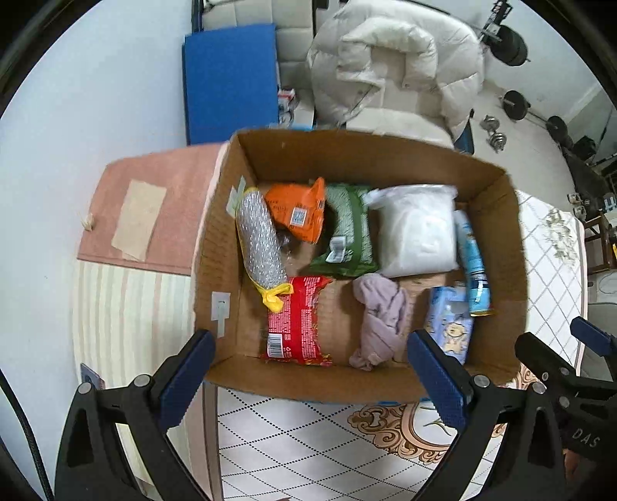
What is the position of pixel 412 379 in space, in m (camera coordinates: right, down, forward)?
(0.106, 0.124, 0.207)

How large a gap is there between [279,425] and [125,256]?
1.147 feet

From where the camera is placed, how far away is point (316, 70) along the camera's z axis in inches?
20.97

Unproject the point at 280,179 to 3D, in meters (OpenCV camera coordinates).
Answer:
(-0.040, -0.108, 0.298)

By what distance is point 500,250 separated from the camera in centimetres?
22.0

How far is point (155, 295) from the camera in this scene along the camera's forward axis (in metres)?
0.29

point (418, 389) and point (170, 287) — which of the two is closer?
point (418, 389)

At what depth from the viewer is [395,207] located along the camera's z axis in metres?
0.24

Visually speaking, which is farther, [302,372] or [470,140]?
[470,140]

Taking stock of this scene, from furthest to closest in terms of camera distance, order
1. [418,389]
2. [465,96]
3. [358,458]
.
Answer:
[465,96] > [358,458] > [418,389]

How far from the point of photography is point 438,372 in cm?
7.6

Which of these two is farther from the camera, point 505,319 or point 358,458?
point 358,458

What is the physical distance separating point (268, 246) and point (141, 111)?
0.55 meters

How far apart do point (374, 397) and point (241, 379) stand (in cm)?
11.7

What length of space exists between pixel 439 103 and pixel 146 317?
0.97m

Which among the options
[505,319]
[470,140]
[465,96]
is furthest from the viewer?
[470,140]

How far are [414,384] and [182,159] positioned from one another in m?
0.46

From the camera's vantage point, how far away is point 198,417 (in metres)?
0.26

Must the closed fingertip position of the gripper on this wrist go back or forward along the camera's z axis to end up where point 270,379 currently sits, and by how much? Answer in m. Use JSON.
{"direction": "forward", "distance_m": 0.068}

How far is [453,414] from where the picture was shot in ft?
0.20

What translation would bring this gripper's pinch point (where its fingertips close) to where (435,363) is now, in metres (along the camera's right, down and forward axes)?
(0.051, 0.007, -0.051)

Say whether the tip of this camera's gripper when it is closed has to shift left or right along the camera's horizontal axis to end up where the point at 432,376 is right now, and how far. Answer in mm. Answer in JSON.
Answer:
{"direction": "right", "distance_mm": 51}

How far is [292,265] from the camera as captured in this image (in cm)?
28.7

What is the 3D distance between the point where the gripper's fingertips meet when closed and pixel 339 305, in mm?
153

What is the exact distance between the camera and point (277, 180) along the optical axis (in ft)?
0.99

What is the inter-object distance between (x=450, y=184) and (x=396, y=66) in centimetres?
54.9

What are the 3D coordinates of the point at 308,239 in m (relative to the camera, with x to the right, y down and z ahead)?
(-0.002, -0.022, 0.247)
